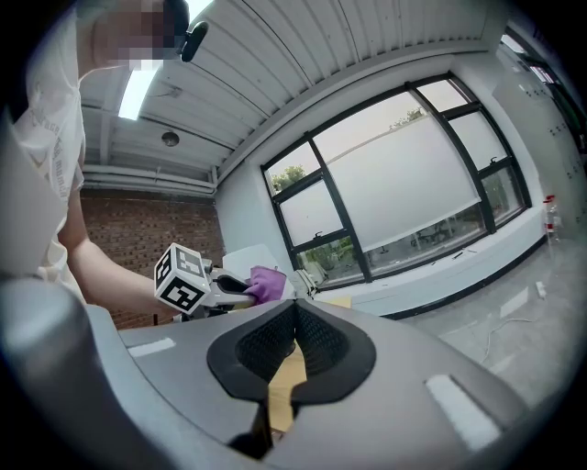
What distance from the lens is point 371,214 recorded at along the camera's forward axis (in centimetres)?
150.8

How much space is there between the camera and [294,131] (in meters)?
1.71

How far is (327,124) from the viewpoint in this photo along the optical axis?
1.65 metres

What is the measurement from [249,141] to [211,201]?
4.466 ft

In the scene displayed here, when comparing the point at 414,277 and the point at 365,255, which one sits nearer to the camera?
the point at 414,277

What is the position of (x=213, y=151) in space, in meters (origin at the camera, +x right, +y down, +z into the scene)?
(-1.335, -1.274, 1.839)

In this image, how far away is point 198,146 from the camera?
1.60 metres

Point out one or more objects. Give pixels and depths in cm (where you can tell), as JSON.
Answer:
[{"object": "cloth", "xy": [267, 281], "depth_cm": 30.1}, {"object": "table", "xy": [288, 373]}]

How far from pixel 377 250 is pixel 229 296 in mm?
1696

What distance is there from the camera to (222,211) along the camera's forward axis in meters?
2.36

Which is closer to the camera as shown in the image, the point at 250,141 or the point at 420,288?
the point at 420,288

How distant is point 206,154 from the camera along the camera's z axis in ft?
5.99

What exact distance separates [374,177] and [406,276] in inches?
45.86

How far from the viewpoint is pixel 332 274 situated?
1.82m

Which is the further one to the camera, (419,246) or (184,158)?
(184,158)

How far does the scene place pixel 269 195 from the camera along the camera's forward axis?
210.3 centimetres

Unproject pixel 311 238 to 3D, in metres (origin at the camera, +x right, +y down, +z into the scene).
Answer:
(0.199, 0.090, 1.872)

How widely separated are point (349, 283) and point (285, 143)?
216.1cm
